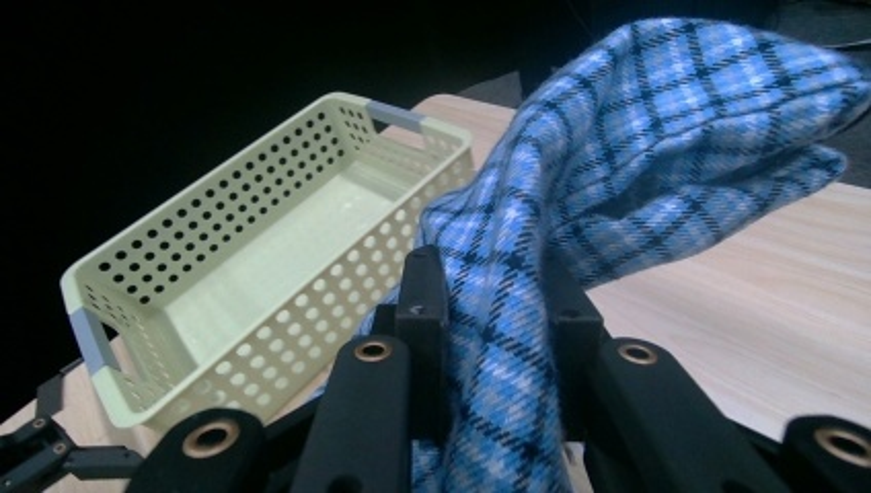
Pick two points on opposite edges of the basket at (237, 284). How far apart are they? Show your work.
Physical span ~ 29.4 cm
Edge pixels: (96, 392), (468, 139)
Span in pixels = sqrt((468 - 96)**2 + (392 - 139)**2) = 450 px
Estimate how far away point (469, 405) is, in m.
0.073
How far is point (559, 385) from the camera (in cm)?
7.6
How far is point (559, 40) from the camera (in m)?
1.500
